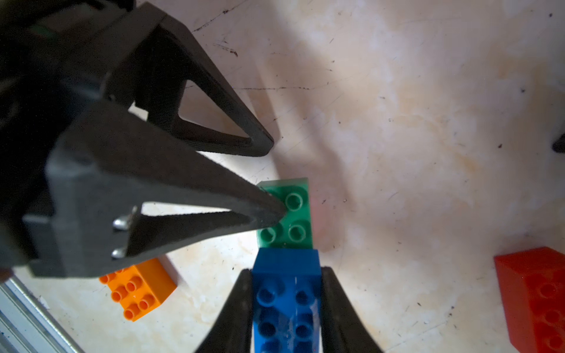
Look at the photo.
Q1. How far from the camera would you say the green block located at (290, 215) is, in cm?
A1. 10.5 cm

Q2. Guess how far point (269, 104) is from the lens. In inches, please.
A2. 5.3 in

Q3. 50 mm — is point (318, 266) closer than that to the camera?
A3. no

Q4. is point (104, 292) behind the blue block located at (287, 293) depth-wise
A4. yes

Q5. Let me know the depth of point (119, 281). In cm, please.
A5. 15.0 cm

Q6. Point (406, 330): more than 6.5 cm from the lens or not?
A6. yes

